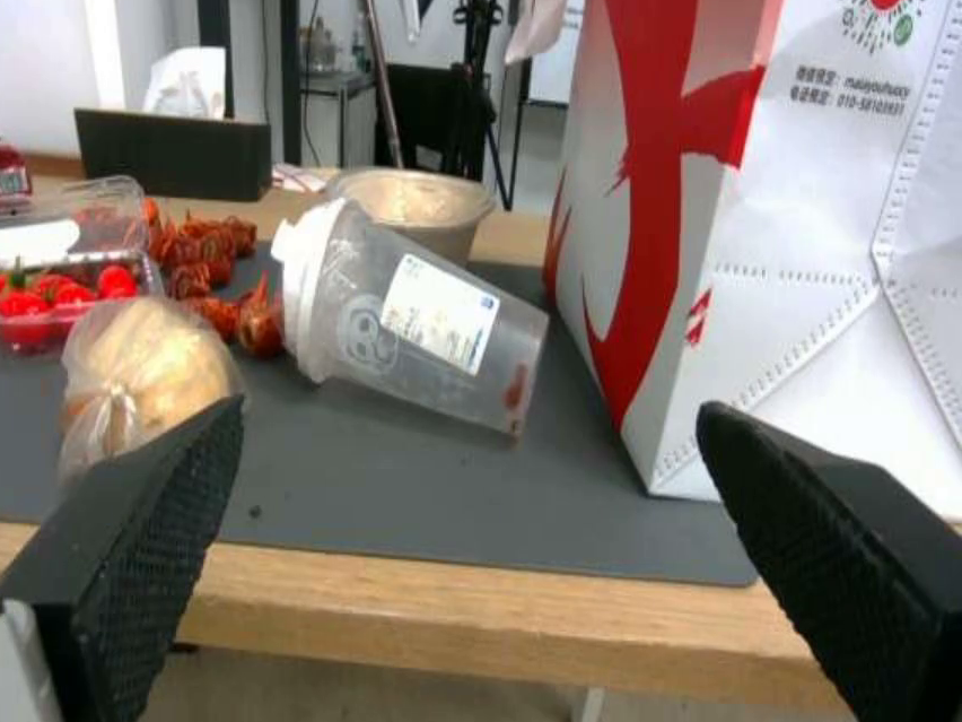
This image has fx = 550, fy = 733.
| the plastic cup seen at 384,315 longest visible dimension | 6 inches |
